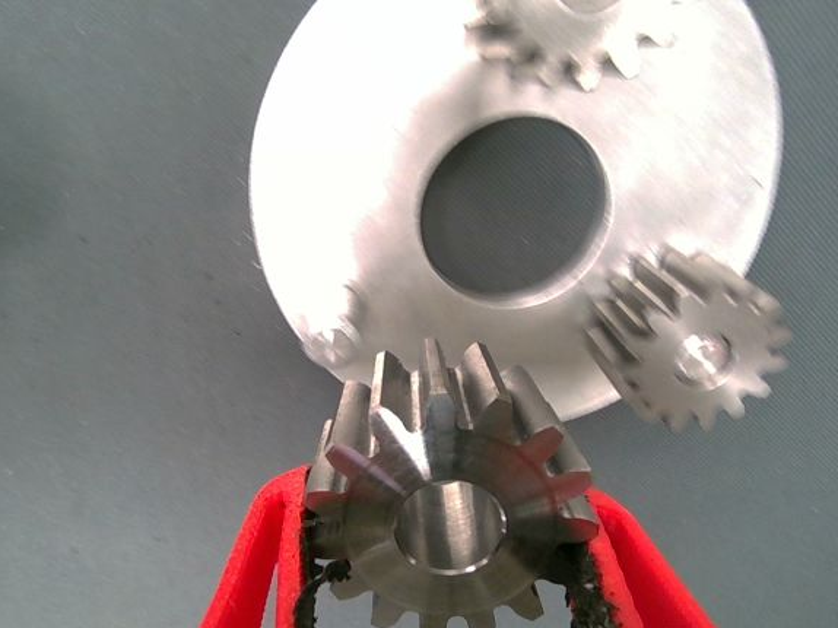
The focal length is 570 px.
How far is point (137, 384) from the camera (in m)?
0.19
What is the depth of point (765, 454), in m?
0.21
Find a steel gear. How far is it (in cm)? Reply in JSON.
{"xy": [551, 40], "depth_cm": 13.1}
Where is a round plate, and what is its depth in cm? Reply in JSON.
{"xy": [378, 83], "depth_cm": 14.0}
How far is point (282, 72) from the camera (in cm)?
13.9
